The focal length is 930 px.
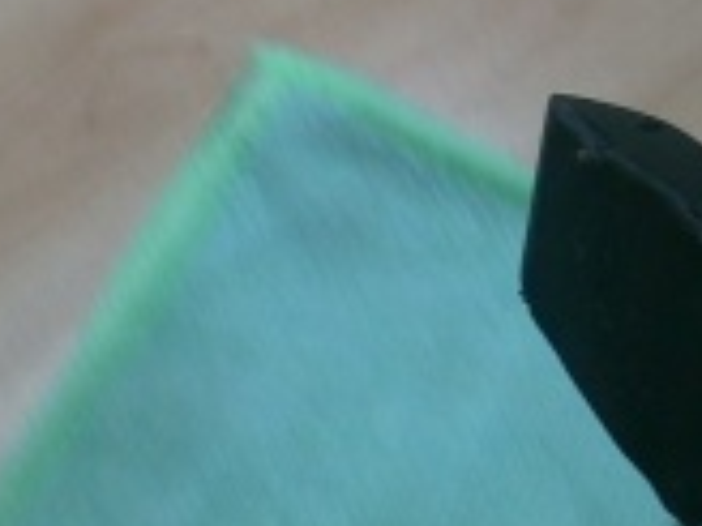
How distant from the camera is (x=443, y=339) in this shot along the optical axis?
169 mm

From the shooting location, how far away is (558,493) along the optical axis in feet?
0.529

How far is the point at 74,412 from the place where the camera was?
15.1 cm

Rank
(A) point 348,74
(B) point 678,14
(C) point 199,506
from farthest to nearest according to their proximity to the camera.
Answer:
(B) point 678,14 → (A) point 348,74 → (C) point 199,506

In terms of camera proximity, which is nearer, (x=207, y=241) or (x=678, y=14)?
(x=207, y=241)

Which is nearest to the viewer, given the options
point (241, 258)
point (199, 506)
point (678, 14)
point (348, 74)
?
point (199, 506)

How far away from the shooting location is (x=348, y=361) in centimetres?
16.4

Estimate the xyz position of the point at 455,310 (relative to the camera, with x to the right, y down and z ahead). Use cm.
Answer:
(1.8, 0.8, 17.2)

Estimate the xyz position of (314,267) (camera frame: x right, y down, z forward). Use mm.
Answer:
(-7, 1, 171)

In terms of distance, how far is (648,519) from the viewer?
0.163 m

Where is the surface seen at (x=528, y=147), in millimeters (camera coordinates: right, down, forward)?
(34, -23, 192)

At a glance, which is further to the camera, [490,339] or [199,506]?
[490,339]

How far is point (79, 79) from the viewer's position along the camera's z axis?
0.180m

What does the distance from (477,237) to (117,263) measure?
0.067m

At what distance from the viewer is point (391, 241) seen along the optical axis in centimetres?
17.6

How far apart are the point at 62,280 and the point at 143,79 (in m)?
0.047

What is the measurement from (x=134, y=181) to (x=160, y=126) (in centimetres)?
1.4

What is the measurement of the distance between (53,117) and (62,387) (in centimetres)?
5.5

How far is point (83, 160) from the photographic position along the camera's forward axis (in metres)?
0.172

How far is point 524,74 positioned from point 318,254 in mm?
63

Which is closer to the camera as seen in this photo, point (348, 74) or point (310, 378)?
point (310, 378)

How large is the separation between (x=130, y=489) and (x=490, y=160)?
0.305ft

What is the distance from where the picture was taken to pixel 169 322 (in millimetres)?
161
